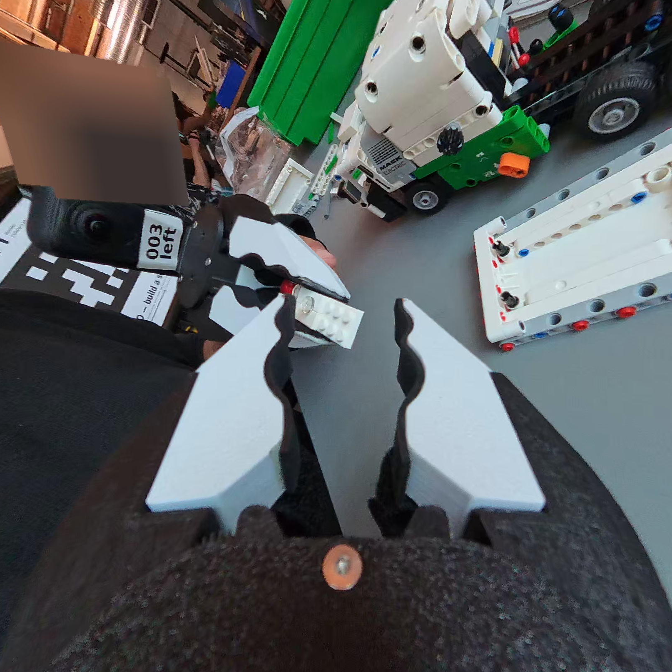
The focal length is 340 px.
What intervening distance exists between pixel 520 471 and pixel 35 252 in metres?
0.729

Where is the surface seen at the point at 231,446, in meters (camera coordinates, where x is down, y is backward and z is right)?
(0.024, -0.073, -0.022)

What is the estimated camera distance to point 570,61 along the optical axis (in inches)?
5.99

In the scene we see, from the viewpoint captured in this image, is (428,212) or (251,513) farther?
(428,212)

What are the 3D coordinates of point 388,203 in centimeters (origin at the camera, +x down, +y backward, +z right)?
(-10.0, -25.5, 4.1)

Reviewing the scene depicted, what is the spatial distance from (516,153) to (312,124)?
430 mm

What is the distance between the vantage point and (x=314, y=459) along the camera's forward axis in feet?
0.913

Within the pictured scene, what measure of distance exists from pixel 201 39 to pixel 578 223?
22.166ft

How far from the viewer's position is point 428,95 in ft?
0.526

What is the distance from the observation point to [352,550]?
0.052 meters

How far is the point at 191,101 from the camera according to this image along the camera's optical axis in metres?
4.702

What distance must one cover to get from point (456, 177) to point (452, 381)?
0.167 metres

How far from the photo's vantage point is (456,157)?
190 millimetres

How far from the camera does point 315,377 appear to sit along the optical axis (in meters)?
0.312

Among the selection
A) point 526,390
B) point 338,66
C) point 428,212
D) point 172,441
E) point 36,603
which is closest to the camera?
point 36,603

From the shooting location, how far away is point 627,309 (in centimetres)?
12.6

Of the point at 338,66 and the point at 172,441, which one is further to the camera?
the point at 338,66

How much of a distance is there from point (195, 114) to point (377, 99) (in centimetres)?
501.6

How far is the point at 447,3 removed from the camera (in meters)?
0.141

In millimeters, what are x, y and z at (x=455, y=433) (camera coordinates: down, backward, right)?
(22, -74, 27)

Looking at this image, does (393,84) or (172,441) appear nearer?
(172,441)

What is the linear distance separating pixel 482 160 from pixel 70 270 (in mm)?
653

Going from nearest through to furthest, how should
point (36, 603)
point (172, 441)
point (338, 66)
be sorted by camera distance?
point (36, 603) → point (172, 441) → point (338, 66)
